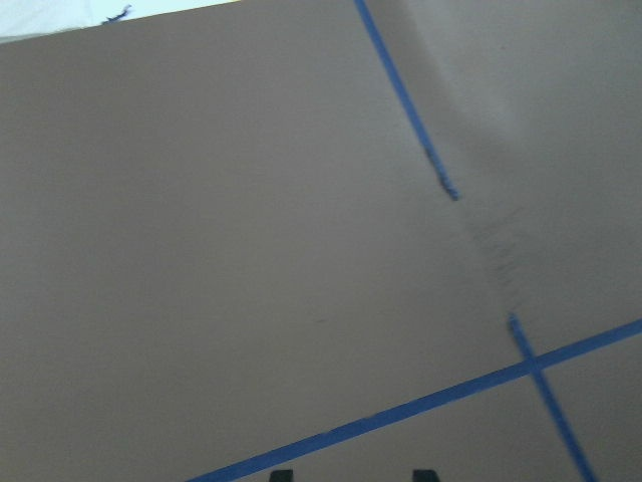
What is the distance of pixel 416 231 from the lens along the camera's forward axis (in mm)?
387

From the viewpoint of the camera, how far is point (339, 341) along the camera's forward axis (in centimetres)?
35.2

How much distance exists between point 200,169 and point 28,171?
13.8cm

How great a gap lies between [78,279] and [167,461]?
0.15 m

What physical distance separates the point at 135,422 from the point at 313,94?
30.4 centimetres

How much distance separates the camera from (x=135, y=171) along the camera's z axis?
0.39m

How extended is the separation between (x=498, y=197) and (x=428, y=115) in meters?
0.10

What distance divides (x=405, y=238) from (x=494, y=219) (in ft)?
0.26

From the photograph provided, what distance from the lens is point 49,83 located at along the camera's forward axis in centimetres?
40.8

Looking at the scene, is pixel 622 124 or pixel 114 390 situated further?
pixel 622 124

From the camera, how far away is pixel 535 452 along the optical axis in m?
0.34

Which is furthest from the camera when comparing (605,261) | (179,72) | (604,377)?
(179,72)

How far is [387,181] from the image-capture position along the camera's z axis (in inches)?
15.79

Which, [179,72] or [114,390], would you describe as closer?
[114,390]

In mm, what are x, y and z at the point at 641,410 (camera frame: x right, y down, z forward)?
(242, 126, 350)

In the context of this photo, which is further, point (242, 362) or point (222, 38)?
point (222, 38)

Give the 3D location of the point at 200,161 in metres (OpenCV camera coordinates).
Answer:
(-0.102, -0.070, 0.394)

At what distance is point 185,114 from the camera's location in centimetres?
40.8

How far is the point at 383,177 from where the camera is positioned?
1.319 feet

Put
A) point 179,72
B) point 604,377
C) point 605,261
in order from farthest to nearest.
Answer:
point 179,72 > point 605,261 > point 604,377

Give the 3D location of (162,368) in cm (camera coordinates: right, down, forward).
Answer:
(-11.5, 9.0, 33.6)

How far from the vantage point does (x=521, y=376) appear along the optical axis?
353 mm

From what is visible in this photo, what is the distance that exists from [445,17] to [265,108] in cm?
21.2
